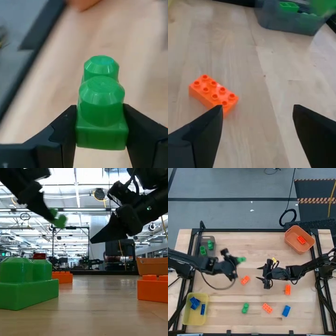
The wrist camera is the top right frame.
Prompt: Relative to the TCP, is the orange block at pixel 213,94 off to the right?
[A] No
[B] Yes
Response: A

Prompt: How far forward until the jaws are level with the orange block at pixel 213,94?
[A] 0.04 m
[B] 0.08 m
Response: B

